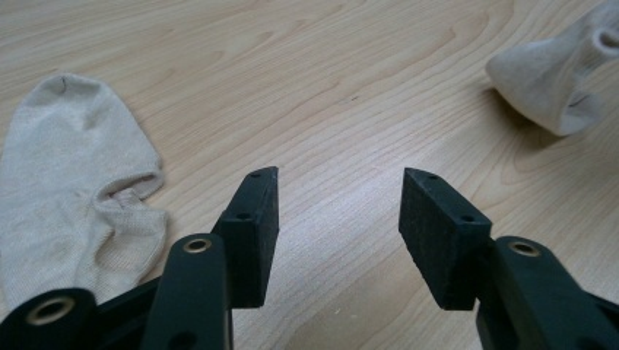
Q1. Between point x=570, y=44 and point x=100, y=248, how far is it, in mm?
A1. 264mm.

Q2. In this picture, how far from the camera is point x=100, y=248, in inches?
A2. 5.8in.

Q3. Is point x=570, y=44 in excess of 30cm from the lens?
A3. No.

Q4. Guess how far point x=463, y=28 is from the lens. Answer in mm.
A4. 286mm.

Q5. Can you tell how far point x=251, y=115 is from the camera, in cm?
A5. 21.6cm.

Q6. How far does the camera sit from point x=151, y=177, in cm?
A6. 17.8cm.

